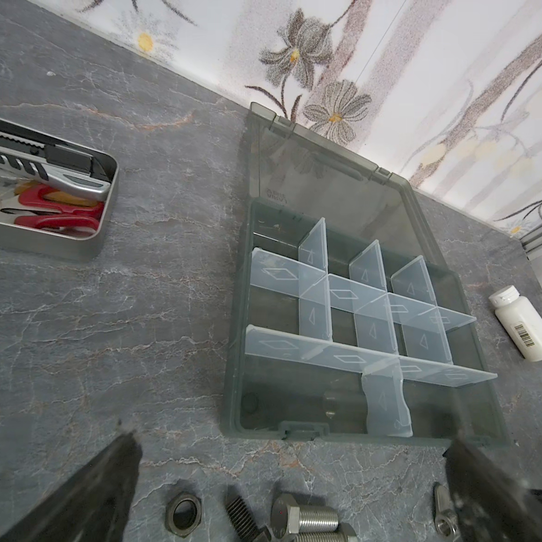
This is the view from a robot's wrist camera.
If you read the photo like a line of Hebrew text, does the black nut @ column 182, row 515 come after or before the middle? after
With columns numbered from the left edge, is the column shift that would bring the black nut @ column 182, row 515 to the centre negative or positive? positive
